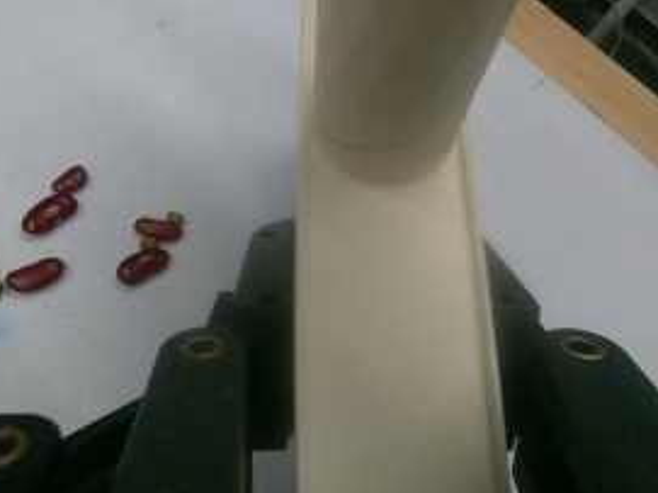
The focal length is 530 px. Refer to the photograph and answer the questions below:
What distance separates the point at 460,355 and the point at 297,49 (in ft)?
0.611

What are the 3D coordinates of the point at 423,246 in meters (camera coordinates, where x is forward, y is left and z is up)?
(0.085, -0.015, 0.000)

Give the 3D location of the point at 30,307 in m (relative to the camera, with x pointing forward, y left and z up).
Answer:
(0.144, 0.083, -0.017)

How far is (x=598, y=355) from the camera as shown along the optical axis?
0.072 m

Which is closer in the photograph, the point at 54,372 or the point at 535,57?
the point at 54,372

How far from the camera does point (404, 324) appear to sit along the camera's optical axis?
79 millimetres

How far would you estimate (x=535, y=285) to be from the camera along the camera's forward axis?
0.204 metres

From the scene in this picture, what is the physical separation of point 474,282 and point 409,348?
1.5 centimetres

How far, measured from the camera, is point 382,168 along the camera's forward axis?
91mm

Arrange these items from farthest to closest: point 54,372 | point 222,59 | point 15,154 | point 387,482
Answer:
1. point 222,59
2. point 15,154
3. point 54,372
4. point 387,482

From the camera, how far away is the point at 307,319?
79mm

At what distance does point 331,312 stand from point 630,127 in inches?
11.60

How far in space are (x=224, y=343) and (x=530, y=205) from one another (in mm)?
184

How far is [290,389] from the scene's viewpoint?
0.079 metres

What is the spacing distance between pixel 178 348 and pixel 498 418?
45mm

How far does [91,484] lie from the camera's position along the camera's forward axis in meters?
0.064

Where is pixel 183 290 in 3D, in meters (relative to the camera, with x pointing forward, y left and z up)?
(0.160, 0.045, -0.013)

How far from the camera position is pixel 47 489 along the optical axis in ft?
0.182

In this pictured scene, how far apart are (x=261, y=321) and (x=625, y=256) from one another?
0.657 ft

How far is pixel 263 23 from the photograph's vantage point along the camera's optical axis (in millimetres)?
231

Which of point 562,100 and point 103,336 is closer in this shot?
point 103,336

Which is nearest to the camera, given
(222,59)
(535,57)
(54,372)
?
(54,372)

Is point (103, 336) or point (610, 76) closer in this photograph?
point (103, 336)
